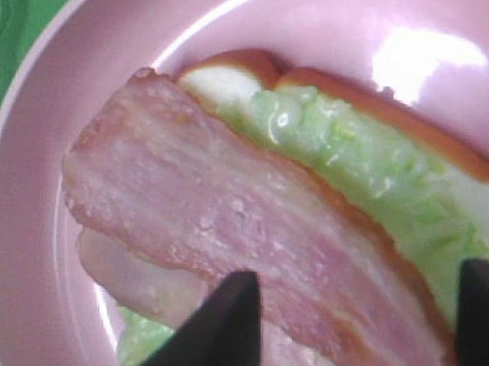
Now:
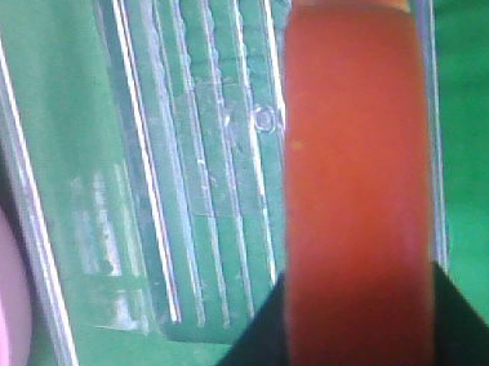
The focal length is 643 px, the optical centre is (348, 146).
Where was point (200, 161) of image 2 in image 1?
out of view
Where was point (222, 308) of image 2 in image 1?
out of view
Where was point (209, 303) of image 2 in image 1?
out of view
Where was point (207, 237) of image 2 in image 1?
out of view
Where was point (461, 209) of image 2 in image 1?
out of view
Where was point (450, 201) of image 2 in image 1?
out of view
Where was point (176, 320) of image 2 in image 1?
out of view
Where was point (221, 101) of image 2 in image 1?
out of view
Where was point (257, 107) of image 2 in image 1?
out of view
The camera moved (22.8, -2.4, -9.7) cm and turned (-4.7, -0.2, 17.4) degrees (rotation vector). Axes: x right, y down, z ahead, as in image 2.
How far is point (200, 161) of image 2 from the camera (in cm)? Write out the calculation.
Match in image 1: out of view, so can't triangulate
Estimated depth ≈ 24.4 cm
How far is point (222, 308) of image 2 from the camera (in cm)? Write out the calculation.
Match in image 1: out of view, so can't triangulate
Estimated depth ≈ 26.0 cm
